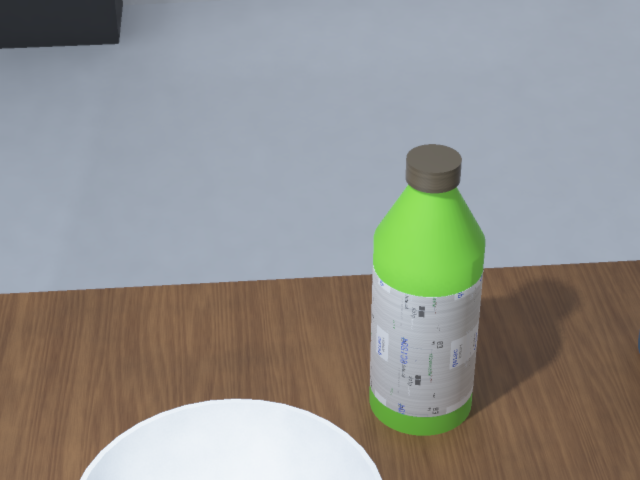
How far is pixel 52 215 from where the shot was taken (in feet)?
8.25

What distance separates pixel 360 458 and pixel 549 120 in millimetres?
2217

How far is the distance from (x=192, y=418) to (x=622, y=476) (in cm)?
24.9

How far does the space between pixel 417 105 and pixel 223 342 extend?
2.09 m

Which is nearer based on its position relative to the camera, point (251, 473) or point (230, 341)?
point (251, 473)

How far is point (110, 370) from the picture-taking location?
0.81 metres

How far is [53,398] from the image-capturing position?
0.79 metres

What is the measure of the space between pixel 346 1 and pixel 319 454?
2.73 m

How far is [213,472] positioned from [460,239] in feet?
0.63

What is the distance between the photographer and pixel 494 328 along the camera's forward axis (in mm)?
849

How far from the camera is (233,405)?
72.1 centimetres

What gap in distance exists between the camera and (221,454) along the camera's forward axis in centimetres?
72.4

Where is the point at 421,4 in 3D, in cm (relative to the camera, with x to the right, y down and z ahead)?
(26.3, -61.0, 331.6)

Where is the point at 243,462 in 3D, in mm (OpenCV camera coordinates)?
(-43, 126, 723)

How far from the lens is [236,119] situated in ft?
9.27

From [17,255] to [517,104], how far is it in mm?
1166

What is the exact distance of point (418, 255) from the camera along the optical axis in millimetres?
696

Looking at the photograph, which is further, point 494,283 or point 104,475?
point 494,283

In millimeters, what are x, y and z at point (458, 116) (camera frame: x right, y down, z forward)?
(306, -273, 2833)

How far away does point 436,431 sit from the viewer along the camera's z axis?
2.510ft

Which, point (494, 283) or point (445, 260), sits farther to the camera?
point (494, 283)
